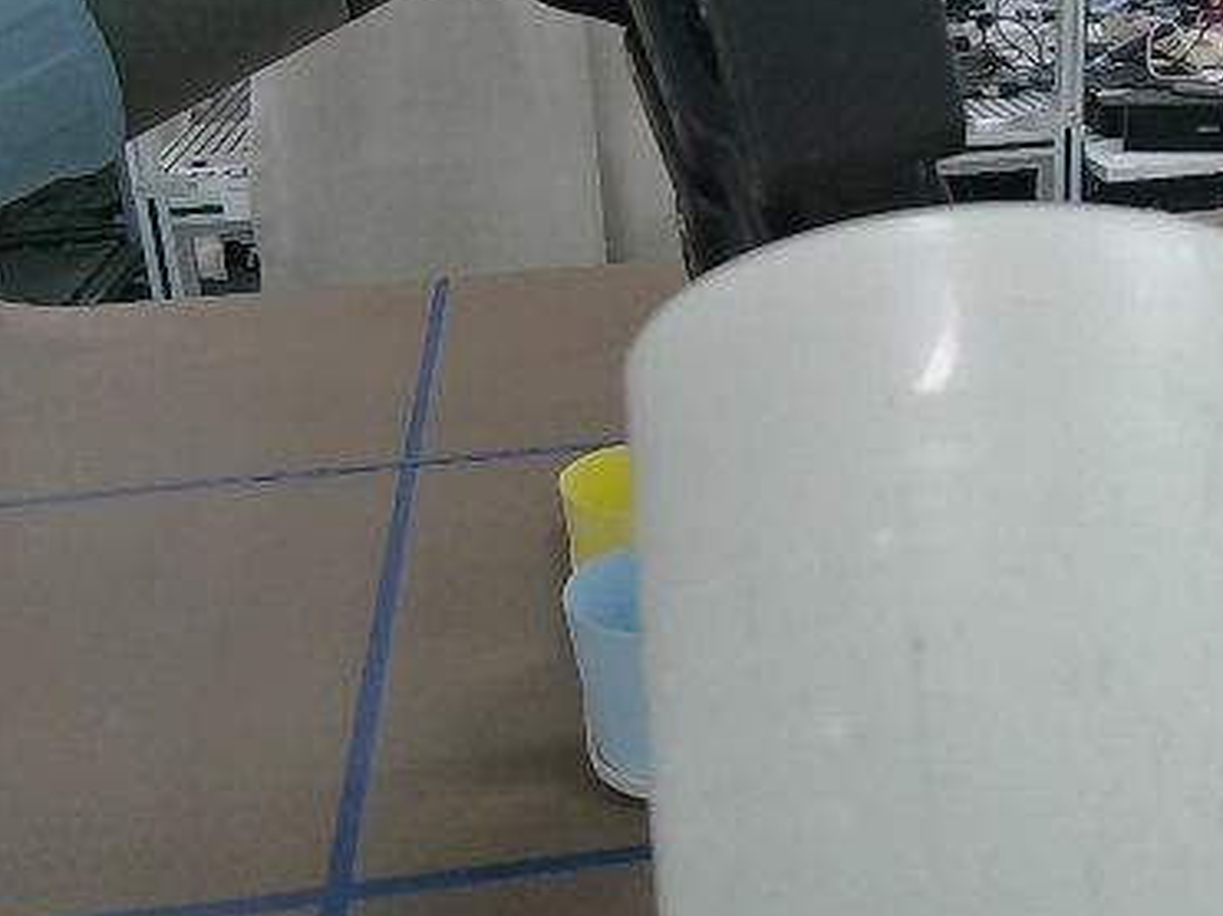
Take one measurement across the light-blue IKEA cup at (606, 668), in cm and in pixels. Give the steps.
Actual size: about 9.5 cm
Opposite edges: (599, 560), (614, 790)
Size in the image = sqrt((614 - 599)^2 + (790 - 560)^2) = 230 px
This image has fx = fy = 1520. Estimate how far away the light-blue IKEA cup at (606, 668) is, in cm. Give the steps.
Distance from the camera = focal length * actual size / size in the image = 1520 * 9.5 / 230 = 62.8 cm
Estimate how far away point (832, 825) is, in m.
0.174
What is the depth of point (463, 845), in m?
0.609
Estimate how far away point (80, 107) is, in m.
0.373
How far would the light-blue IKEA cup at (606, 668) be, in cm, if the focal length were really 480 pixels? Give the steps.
Distance from the camera = focal length * actual size / size in the image = 480 * 9.5 / 230 = 19.8 cm
